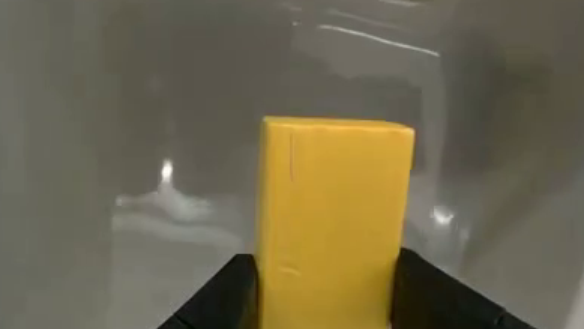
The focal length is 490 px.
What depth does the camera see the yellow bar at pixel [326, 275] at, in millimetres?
Around 96 millimetres
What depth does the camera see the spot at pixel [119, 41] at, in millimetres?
Around 153 millimetres
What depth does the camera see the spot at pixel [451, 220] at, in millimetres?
Around 172 millimetres
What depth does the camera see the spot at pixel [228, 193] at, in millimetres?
Around 165 millimetres
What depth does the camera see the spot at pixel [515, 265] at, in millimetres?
Around 174 millimetres
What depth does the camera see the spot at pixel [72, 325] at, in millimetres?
Around 169 millimetres
